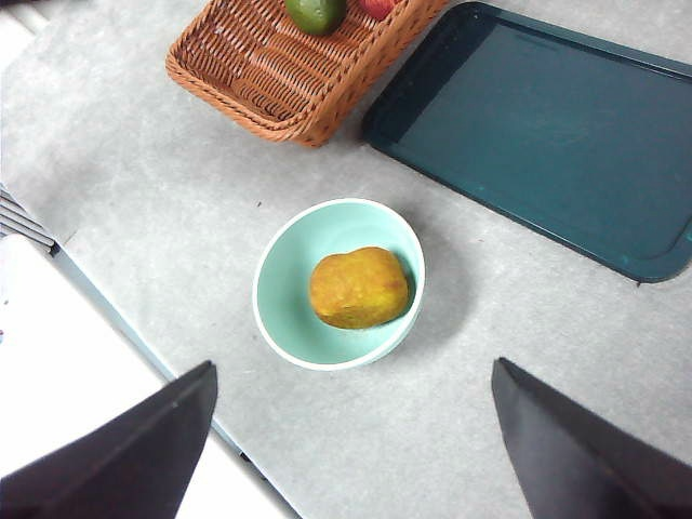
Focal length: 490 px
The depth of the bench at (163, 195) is 47 centimeters.
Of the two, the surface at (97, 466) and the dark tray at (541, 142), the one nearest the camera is the surface at (97, 466).
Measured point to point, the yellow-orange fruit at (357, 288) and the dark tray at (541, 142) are 18 centimeters apart.
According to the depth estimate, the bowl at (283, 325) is 33 centimeters from the camera.
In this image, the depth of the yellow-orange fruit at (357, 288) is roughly 32 centimeters.
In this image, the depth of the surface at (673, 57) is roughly 36 centimeters.
